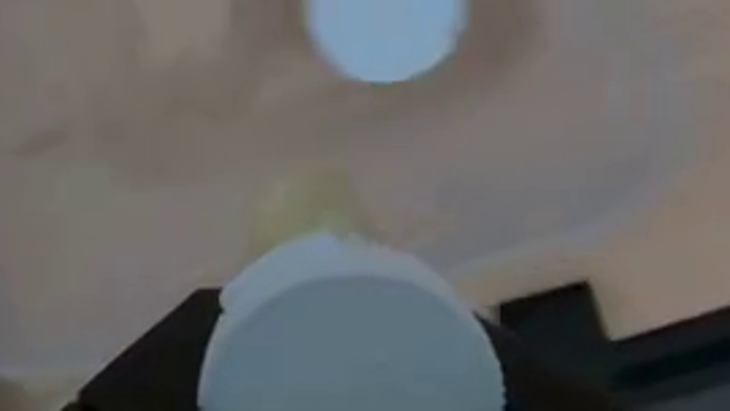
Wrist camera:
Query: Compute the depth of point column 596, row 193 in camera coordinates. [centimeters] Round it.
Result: Approx. 23 cm
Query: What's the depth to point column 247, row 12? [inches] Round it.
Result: Approx. 8 in
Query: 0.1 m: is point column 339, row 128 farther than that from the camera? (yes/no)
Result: Yes
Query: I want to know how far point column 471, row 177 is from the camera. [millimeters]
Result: Approx. 228 mm
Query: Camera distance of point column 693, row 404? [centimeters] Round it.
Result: Approx. 25 cm
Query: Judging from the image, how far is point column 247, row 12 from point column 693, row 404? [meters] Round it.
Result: Approx. 0.16 m
